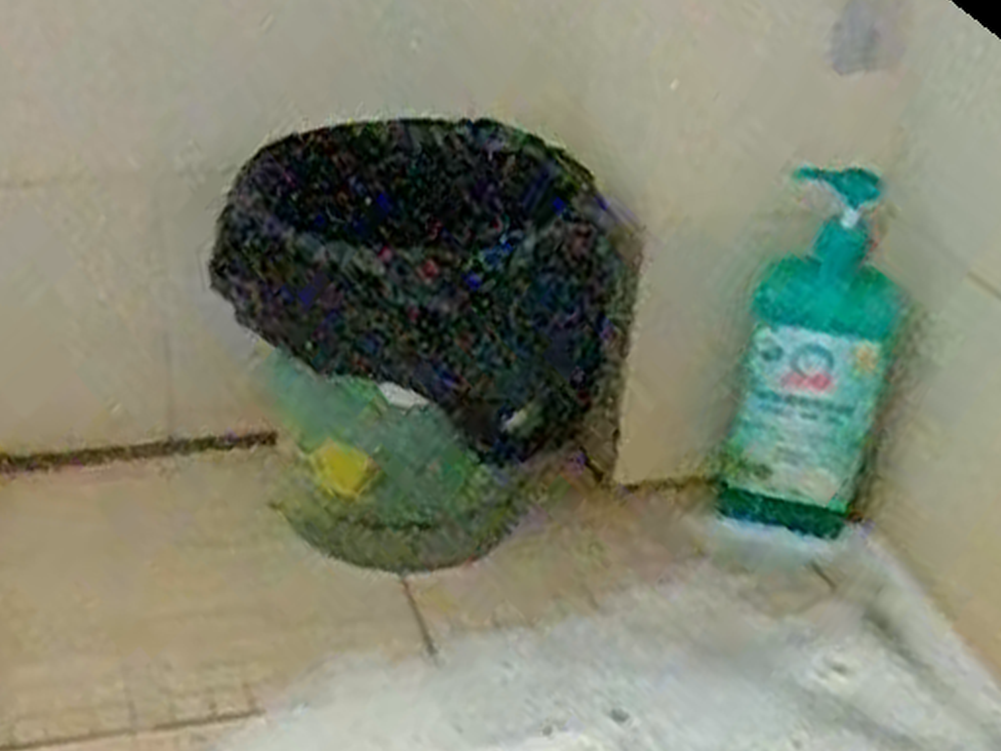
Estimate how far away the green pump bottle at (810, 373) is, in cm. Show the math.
Edge pixels: (863, 168), (773, 526)
Real span: about 26.0 cm
Apparent span = sqrt((863 - 773)^2 + (526 - 168)^2) = 369 px
Focal length: about 1390 px
Distance from the camera = focal length * real span / apparent span = 1390 * 26.0 / 369 = 97.9 cm
